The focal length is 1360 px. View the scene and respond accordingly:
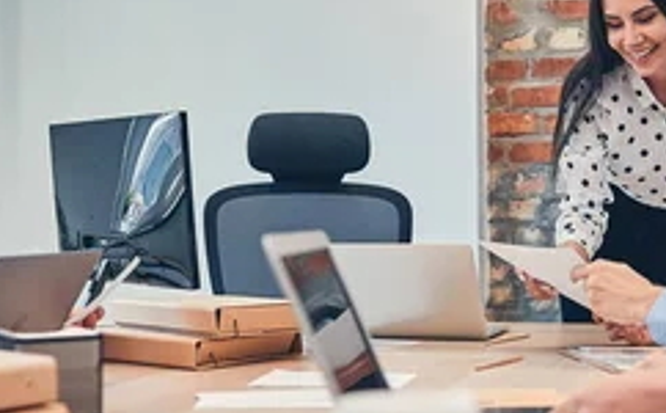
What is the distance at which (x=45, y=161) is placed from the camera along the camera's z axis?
4.49m

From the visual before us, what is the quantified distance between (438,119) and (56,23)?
1.34 metres

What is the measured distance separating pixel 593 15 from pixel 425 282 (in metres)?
0.95

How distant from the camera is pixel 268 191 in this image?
3043mm

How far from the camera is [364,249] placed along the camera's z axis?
87.7 inches

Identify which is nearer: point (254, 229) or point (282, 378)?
point (282, 378)

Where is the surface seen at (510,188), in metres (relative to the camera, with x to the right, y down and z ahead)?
(0.52, -0.05, 3.96)

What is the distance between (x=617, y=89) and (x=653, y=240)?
0.35 meters

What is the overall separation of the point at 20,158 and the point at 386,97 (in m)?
1.30

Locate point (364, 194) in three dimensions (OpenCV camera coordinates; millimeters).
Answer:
(71, -28, 3036)

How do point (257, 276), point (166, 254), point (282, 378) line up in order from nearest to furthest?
point (282, 378)
point (166, 254)
point (257, 276)

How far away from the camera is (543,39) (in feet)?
12.8

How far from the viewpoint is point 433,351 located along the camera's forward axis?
217cm

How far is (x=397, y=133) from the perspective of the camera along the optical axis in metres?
3.99

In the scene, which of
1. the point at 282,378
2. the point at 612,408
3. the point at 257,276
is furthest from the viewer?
the point at 257,276

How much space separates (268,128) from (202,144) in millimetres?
1248

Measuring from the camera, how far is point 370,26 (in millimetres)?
4024

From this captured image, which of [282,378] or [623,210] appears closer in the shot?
[282,378]

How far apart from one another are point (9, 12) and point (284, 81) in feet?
3.24

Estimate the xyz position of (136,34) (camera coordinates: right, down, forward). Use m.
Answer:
(-0.62, -0.55, 4.31)

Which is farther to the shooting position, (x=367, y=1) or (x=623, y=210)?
(x=367, y=1)

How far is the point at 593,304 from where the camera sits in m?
2.10

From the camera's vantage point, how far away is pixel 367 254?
224 centimetres
